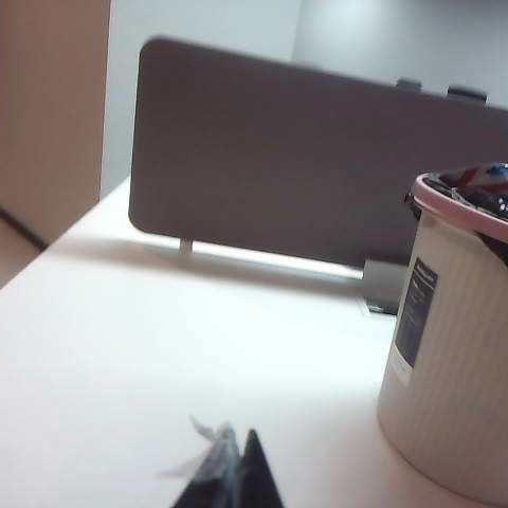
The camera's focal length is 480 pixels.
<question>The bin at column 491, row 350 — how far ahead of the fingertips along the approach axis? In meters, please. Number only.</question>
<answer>0.241</answer>
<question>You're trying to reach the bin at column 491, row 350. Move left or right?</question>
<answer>right</answer>
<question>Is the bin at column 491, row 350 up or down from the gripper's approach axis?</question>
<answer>down</answer>
